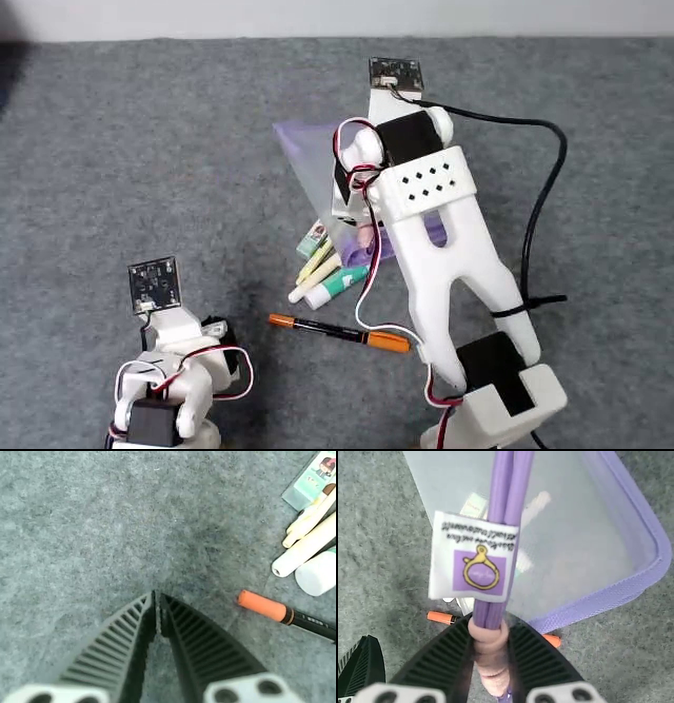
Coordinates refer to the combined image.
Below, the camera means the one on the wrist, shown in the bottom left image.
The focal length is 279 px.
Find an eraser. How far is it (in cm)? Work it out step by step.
Position in the image: (318, 470)
Endpoints: (308, 464), (328, 480)
Span in the image = √((328 - 308)² + (480 - 464)²) = 26 px
Physical span ≈ 1.6 cm
Depth = focal length · physical span / span in the image = 279 · 1.6 / 26 = 17.2 cm
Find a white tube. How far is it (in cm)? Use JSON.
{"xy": [309, 548], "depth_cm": 16.8}
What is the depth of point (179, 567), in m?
0.16
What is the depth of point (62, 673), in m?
0.08
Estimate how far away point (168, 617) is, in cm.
10.9
